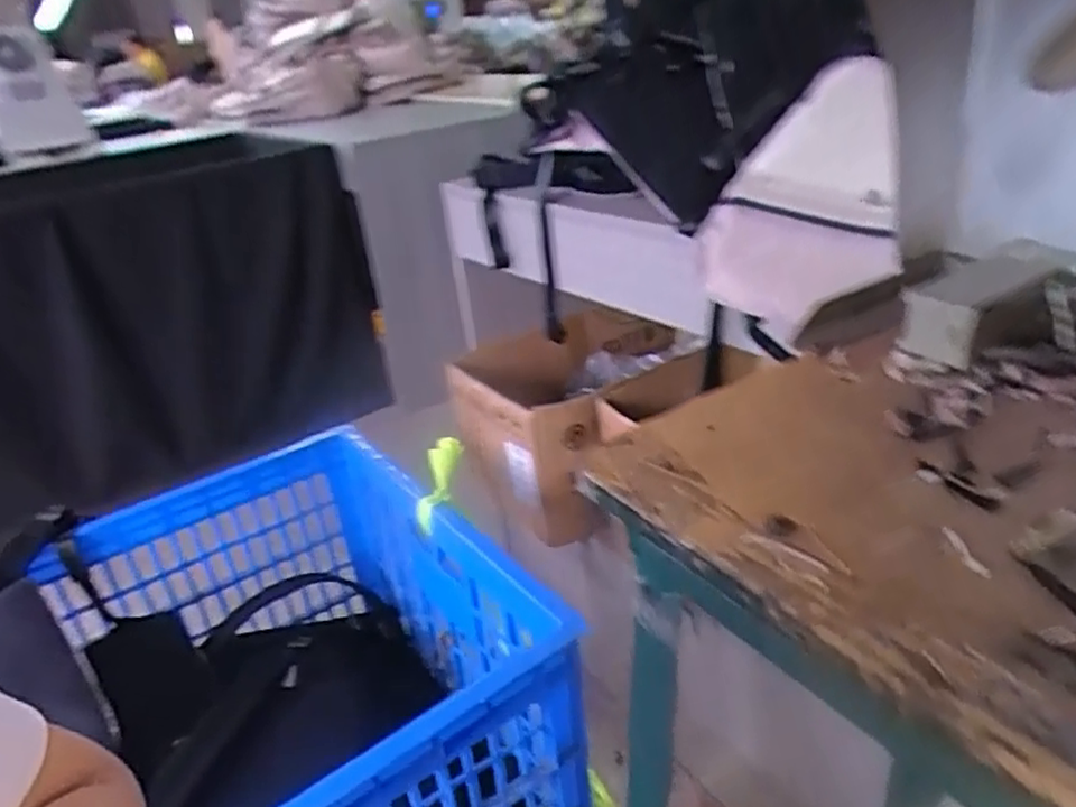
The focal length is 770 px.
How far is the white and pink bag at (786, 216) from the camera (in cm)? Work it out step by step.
Edge pixels: (892, 77), (705, 292)
Real size: about 27.6 cm
Apparent size = sqrt((892 - 705)^2 + (292 - 77)^2) = 285 px
Depth = focal length * real size / apparent size = 770 * 27.6 / 285 = 74.6 cm
